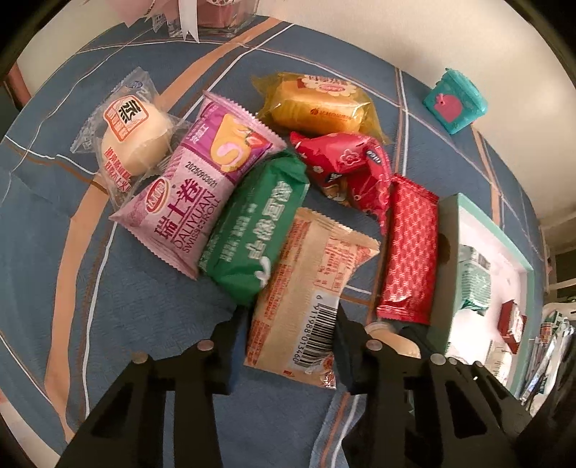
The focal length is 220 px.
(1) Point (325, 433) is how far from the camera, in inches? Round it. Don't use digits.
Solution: five inches
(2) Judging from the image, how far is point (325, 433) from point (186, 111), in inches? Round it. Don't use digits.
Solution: eleven inches
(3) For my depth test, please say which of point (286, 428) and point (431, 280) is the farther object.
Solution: point (431, 280)
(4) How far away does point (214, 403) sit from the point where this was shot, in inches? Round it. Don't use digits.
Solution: four inches
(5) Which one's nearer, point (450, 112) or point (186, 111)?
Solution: point (186, 111)
